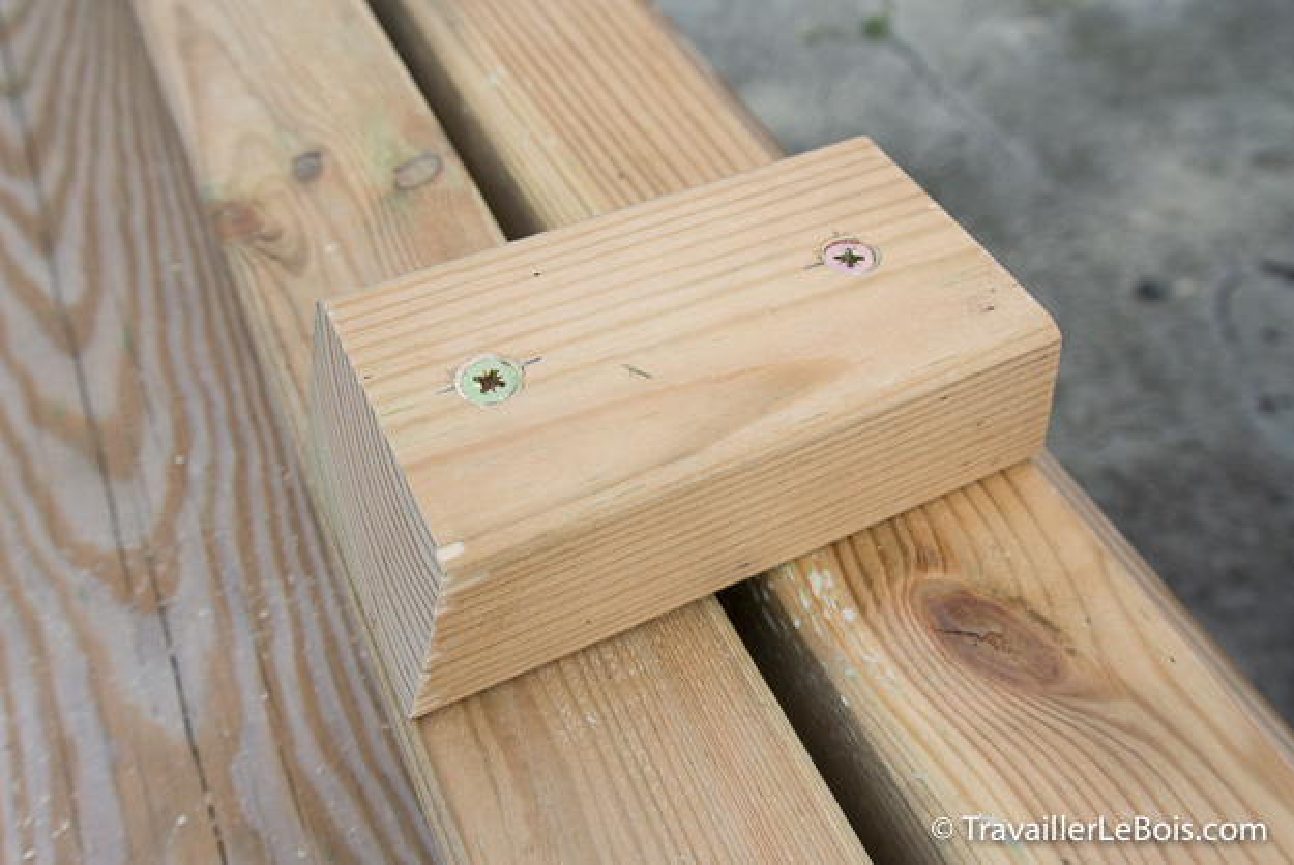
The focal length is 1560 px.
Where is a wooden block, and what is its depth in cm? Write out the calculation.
Location: (657, 412)
Edges: (340, 524), (1017, 288)
Size in pixels = sqrt((1017 - 340)**2 + (524 - 288)**2) = 717 px
Physical size ~ 13.5 cm
Depth = focal length * physical size / size in pixels = 1560 * 13.5 / 717 = 29.4 cm
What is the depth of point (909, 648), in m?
0.306
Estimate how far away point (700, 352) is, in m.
0.291
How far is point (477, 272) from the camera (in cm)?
30.2
